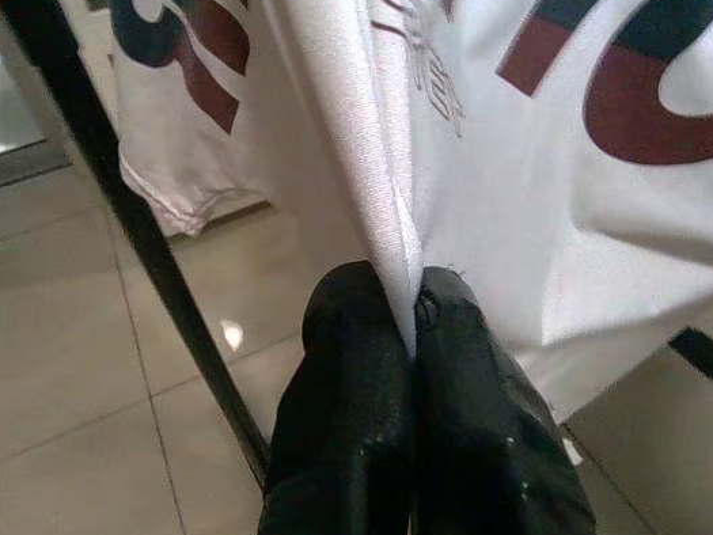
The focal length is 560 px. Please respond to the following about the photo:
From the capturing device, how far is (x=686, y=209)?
8.72 inches

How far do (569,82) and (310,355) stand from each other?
0.561 feet

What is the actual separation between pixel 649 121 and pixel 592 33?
4.5 centimetres

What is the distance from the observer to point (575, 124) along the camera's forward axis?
0.21 metres

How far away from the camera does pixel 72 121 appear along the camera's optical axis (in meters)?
0.31

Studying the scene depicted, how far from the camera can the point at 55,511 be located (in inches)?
31.27

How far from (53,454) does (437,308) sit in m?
0.93

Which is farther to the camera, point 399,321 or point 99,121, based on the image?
point 99,121

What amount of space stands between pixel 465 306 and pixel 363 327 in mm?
15

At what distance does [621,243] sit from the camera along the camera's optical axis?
22.6cm

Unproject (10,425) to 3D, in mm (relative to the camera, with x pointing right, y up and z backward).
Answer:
(-539, -247, -857)

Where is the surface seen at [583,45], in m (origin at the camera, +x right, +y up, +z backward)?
(0.080, 0.078, -0.191)

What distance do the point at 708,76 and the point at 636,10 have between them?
0.127 ft

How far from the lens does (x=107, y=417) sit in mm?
861

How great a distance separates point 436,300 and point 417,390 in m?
0.01

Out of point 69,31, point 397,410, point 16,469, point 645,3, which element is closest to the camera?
point 397,410

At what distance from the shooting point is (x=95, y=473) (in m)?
0.82

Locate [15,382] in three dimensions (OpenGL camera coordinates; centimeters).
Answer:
(-55.8, -18.8, -89.9)

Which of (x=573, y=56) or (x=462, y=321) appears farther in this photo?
(x=573, y=56)

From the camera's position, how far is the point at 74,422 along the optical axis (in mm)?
857

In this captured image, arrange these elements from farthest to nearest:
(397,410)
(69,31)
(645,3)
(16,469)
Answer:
(16,469)
(69,31)
(645,3)
(397,410)

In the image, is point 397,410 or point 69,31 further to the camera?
point 69,31

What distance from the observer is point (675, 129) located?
21.1cm
